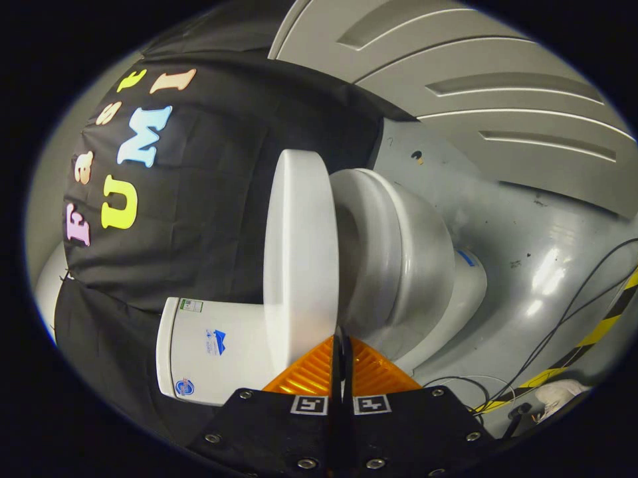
I'm trying to figure out if the spot at <229, 288> or the tank at <213, 348> is closer to the camera. Which?

tank at <213, 348>

Say the depth of the grey floor at <513, 233>. (in mm) A rough figure will do. Leave out the unit.

339

From where this photo was taken, how far away is the black cloth wall at <206, 219> (mm)? A rough figure will do. Leave out the unit.

1002

Please give distance of the spot at <215, 170> from the tank at <213, 348>. (in mm) A rough figure will do. Leave out the unit.

873

Say which is more distant from the camera: the spot at <520, 285> or the spot at <215, 170>.

spot at <215, 170>

What's the straight distance from the grey floor at <513, 233> over to the black cloth wall at <206, 219> (mm)? A rough figure will do. Leave out the unit.

1203

